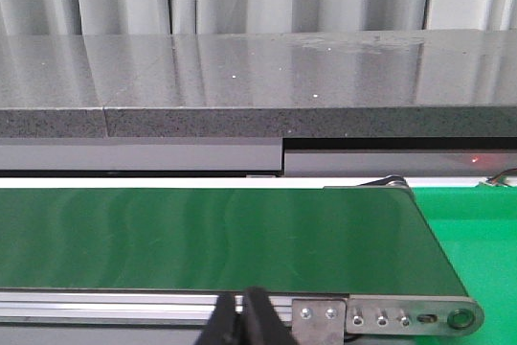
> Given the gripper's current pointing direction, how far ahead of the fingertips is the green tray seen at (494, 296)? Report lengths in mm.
239 millimetres
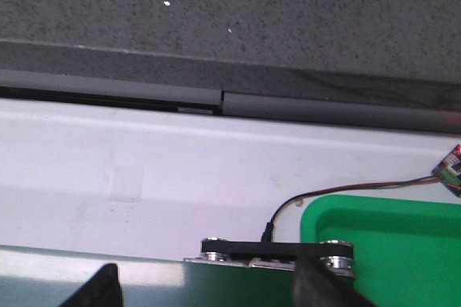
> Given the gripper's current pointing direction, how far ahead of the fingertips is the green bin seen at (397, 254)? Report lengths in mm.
219 millimetres
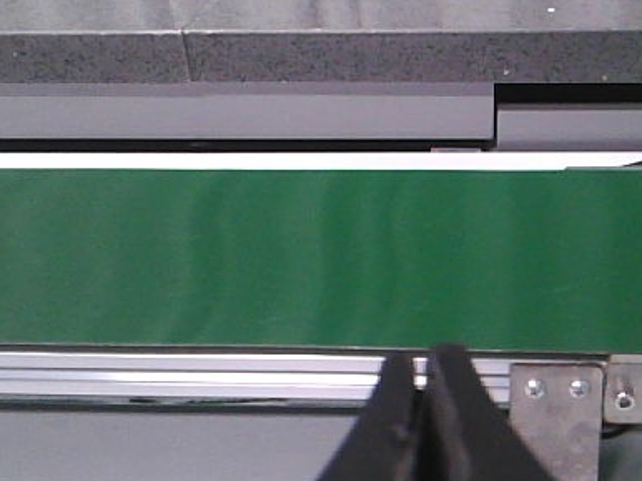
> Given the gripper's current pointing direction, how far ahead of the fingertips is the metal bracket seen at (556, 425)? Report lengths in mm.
156 millimetres
